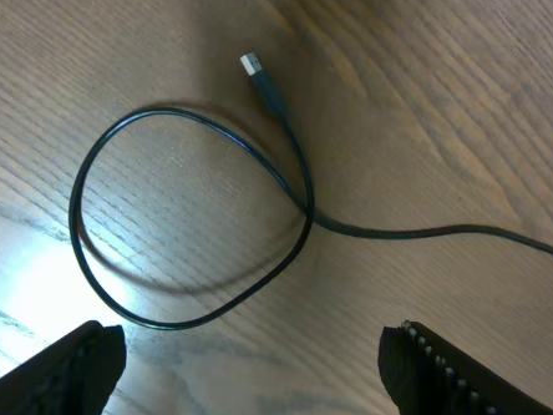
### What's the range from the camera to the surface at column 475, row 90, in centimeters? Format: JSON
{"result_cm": 29.2}

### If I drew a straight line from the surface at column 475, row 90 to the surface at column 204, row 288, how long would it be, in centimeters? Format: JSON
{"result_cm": 23.3}

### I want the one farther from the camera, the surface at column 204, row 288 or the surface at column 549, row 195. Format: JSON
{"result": "surface at column 549, row 195"}

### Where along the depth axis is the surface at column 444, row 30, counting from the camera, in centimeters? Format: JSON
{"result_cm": 28.0}

